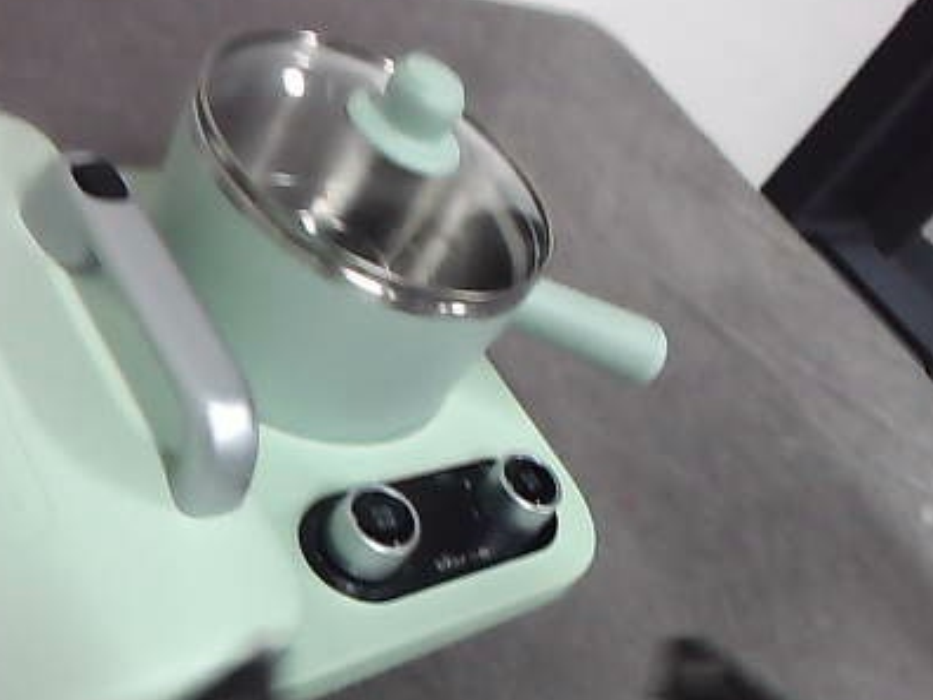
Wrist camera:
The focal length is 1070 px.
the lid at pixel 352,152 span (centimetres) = 15.2
